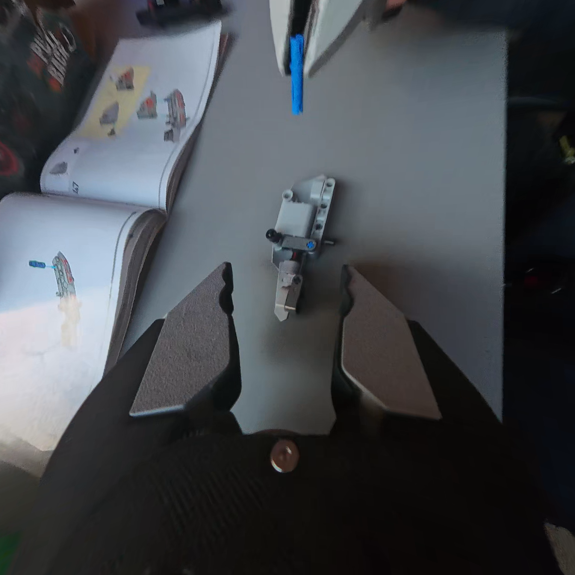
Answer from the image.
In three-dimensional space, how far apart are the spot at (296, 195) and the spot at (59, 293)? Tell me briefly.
Around 185mm, point to point.
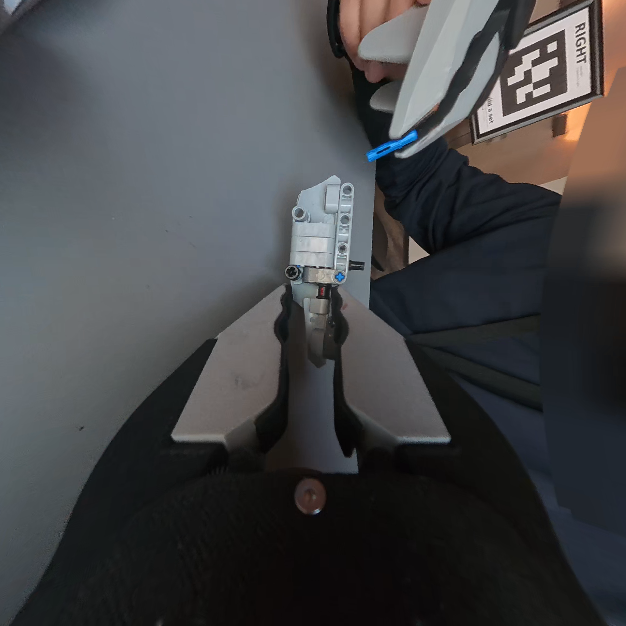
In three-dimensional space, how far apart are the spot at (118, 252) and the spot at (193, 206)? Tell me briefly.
Around 39mm, point to point.
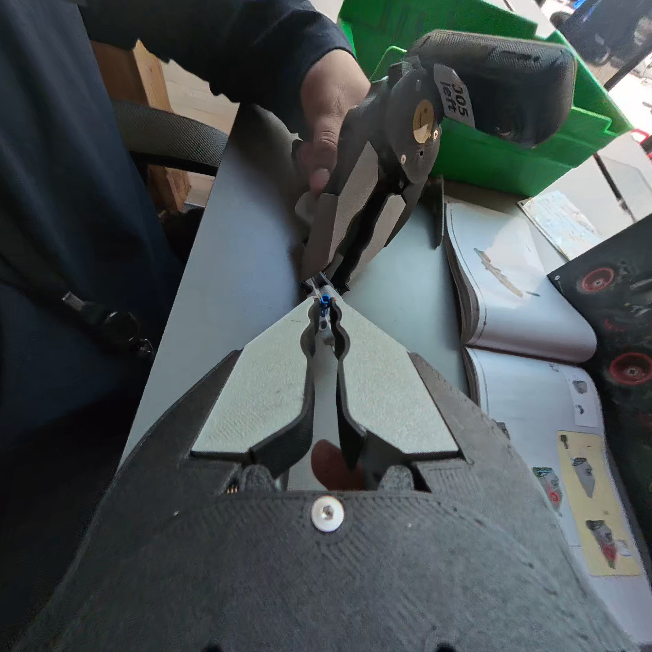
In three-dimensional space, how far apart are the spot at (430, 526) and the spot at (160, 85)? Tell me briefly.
Around 1202mm, point to point.
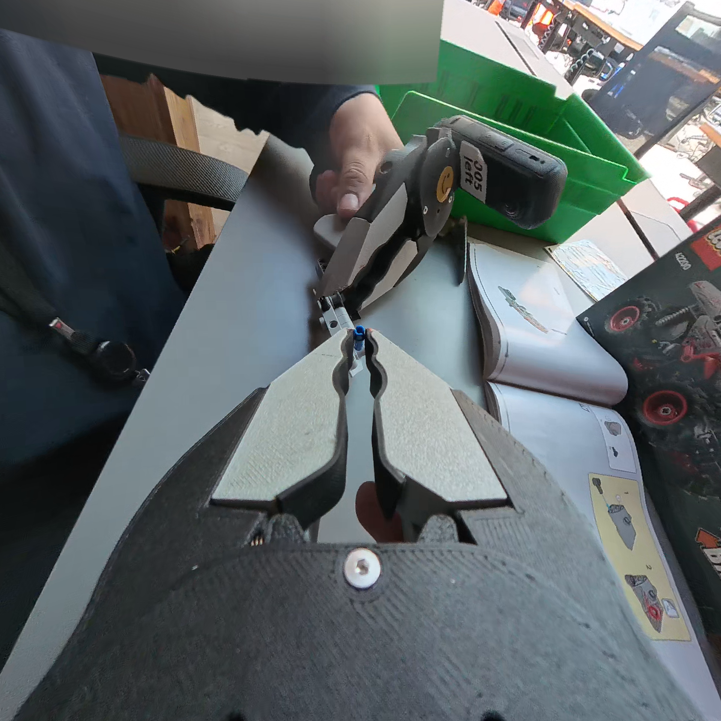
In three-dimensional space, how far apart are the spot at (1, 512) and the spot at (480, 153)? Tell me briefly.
Around 410mm, point to point.
